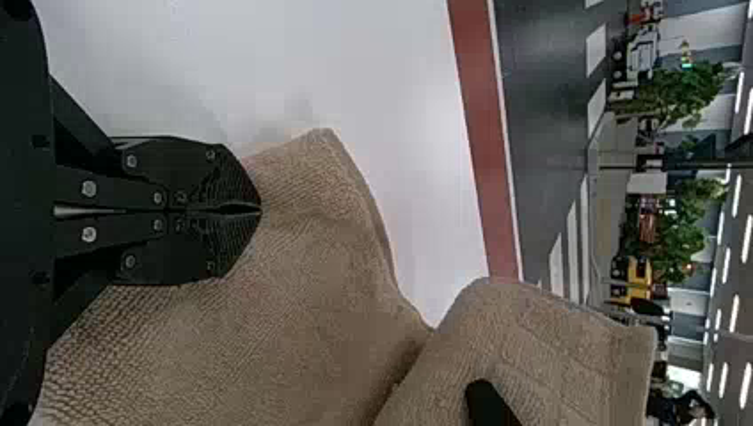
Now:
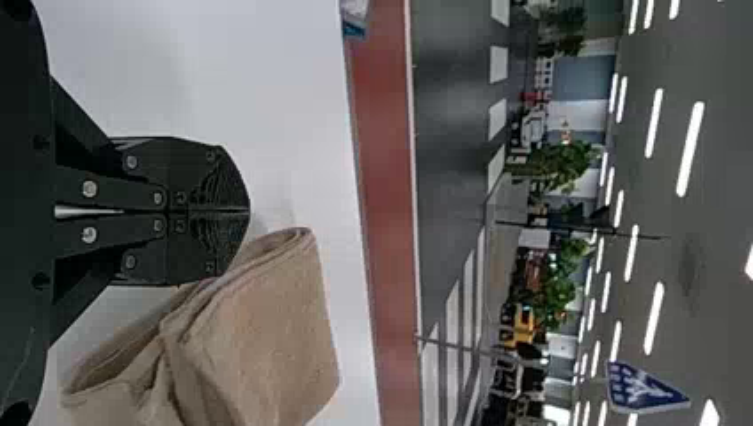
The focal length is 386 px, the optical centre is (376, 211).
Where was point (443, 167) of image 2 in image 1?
[535, 111]
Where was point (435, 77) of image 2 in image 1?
[520, 6]
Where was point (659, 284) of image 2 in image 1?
out of view
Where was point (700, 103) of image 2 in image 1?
out of view
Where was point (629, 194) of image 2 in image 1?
out of view
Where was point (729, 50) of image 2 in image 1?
out of view
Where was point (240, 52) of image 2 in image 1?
out of view
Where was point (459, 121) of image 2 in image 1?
[551, 57]
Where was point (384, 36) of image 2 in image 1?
out of view
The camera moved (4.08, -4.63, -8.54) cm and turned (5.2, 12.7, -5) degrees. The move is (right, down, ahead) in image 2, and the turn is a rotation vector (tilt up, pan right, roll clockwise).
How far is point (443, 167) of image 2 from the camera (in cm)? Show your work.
In image 1: (535, 111)
Lens distortion: small
With the camera's turn undone = (535, 111) rotated by (-5.2, -12.7, 5) degrees = (446, 162)
Disparity in y = 162 - 167 = -5 px, too small to triangulate
Depth by eye ≈ 403.6 cm
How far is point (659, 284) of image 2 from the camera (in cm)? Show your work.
In image 1: out of view, so can't triangulate
Depth by eye ≈ 584.0 cm
